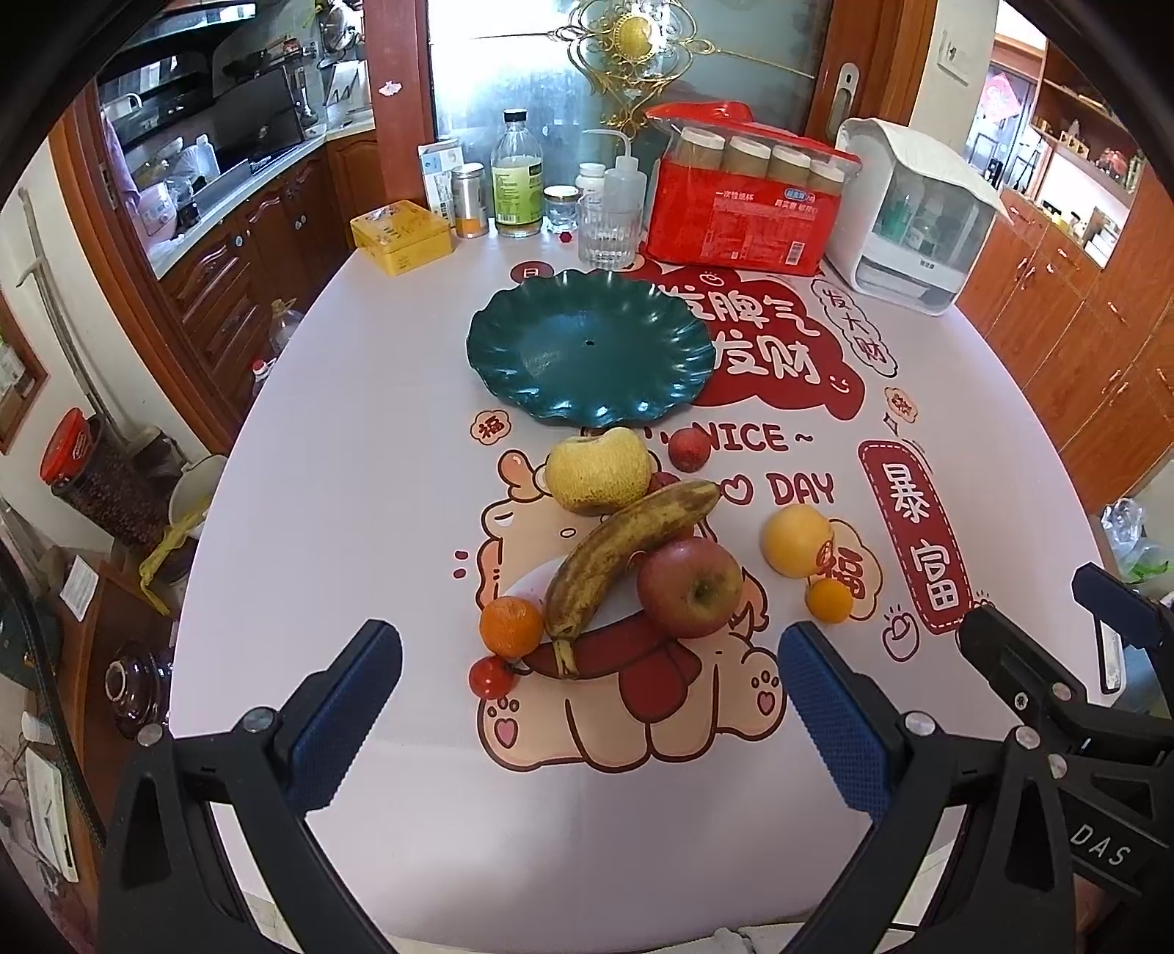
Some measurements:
**Question:** A puck slides from the yellow tin at x=400, y=237 horizontally toward the right border of the image. Will it go over the image's central vertical line?
**Answer:** yes

**Question:** Suppose someone mistakenly exchanged the positions of the red apple and the cherry tomato at x=489, y=676. Would the cherry tomato at x=489, y=676 end up on the right or left of the red apple from this camera's view?
**Answer:** right

**Question:** If this photo were flipped vertically, top to bottom, would the tangerine at x=511, y=624 be on the left or right side of the red apple?
**Answer:** left

